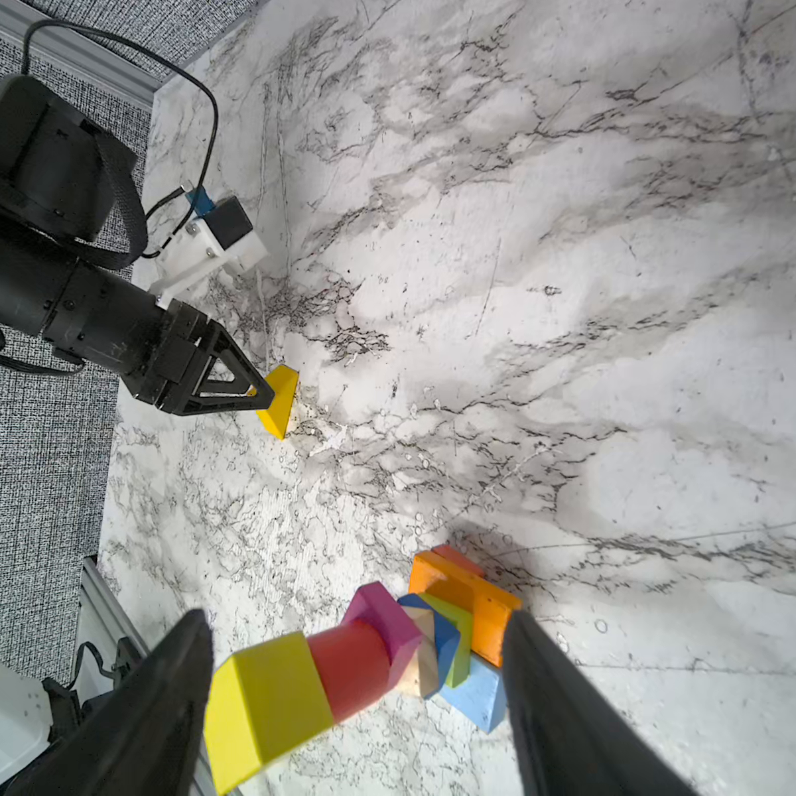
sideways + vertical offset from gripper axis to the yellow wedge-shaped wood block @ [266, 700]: left by 27 millimeters / down by 58 millimeters
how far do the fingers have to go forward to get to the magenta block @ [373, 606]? about 69 millimeters
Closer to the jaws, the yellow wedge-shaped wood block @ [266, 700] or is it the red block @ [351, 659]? the yellow wedge-shaped wood block
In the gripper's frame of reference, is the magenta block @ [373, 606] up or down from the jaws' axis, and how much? down by 79 millimeters
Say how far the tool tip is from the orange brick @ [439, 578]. about 156 millimeters
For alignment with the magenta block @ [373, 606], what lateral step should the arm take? right by 8 millimeters
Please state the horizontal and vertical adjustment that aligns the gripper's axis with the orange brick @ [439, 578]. right by 45 millimeters / down by 105 millimeters
